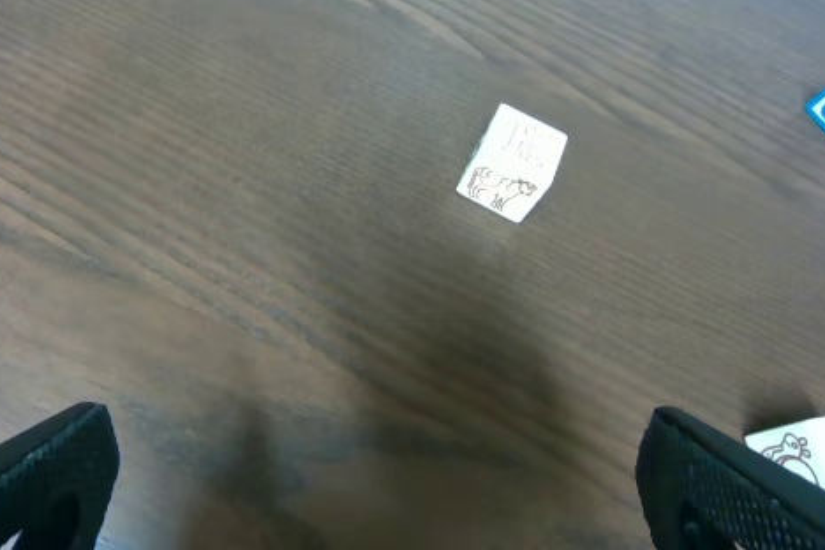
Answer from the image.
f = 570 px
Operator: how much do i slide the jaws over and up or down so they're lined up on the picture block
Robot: Before approaching the picture block, the arm must first move 5.4 centimetres to the right and 0.0 centimetres up.
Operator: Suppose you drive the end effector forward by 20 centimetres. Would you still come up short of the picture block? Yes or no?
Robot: No.
